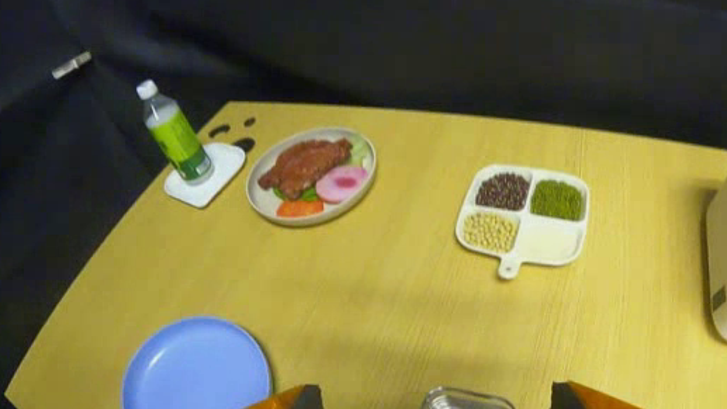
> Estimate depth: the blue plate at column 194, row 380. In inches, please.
19.1 in.
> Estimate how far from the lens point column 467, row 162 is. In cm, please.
66.8 cm.
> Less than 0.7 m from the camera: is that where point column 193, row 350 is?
Yes.
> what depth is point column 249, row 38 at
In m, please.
0.832 m.
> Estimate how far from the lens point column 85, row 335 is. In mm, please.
581 mm.
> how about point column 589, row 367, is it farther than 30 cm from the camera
Yes.
